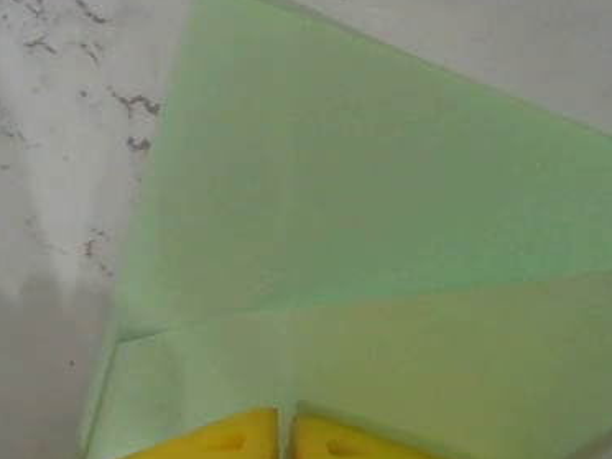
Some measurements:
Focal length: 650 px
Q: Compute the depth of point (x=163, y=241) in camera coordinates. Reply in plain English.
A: Roughly 0.106 m from the viewpoint.
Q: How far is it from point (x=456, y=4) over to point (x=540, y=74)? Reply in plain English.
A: Just about 0.013 m.
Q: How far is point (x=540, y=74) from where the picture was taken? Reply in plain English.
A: Point (x=540, y=74) sits about 0.069 m away.
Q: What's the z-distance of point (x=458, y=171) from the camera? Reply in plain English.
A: Maybe 0.075 m.
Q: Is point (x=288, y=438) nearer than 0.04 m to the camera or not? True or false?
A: False
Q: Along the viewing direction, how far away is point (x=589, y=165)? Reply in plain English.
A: Roughly 0.067 m.
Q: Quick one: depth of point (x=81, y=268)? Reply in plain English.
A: Point (x=81, y=268) sits about 0.121 m away.
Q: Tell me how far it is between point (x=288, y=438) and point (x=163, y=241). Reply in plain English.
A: roughly 0.037 m
